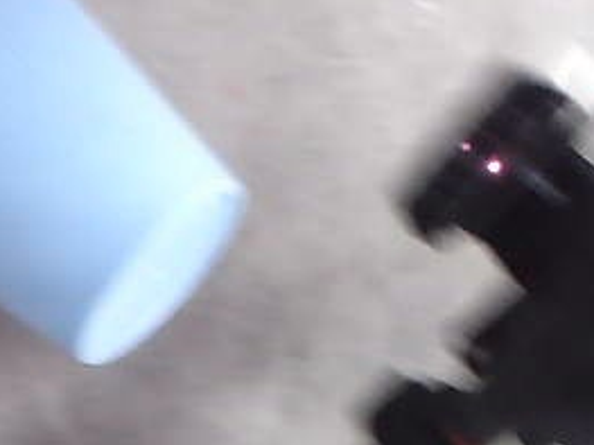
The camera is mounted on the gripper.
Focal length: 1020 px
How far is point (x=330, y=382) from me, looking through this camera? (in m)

About 0.481 metres.

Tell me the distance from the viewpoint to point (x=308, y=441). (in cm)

Maybe 45.8 centimetres.

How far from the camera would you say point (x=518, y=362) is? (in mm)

288 millimetres, roughly.

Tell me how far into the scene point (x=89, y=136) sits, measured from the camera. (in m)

Somewhere near 0.221 metres.

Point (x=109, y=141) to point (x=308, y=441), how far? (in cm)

26.6 centimetres

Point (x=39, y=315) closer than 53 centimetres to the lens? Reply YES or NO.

YES

